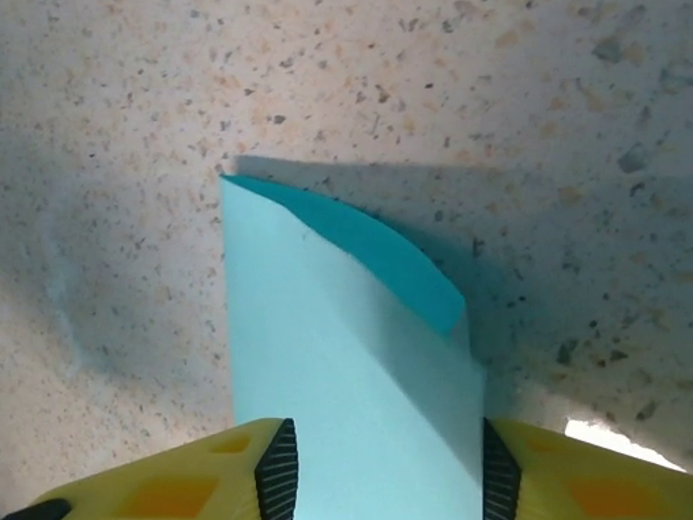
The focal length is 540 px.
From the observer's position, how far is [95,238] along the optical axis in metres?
0.21

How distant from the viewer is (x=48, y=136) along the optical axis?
0.21 m

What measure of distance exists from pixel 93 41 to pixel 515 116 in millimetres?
141

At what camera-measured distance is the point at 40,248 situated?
244 mm

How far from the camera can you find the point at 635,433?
9.2 centimetres

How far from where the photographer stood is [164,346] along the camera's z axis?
195 millimetres

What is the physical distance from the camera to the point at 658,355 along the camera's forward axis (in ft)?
0.28

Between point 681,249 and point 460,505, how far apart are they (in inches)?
3.03

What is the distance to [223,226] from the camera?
150mm

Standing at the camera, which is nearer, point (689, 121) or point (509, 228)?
point (689, 121)

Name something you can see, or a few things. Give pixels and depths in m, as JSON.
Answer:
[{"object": "paper", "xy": [349, 391], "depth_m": 0.135}]

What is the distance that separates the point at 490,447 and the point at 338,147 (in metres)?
0.07

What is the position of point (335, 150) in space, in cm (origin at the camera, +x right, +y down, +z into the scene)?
(-0.2, -2.4, 11.8)

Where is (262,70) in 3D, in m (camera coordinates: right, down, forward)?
(-0.020, -0.045, 0.125)

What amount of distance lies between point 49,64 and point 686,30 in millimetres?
197

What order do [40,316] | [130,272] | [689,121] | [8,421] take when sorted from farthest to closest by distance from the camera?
[8,421] > [40,316] > [130,272] > [689,121]

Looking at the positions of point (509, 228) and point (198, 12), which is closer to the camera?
point (509, 228)

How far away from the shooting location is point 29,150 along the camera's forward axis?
22.2 centimetres
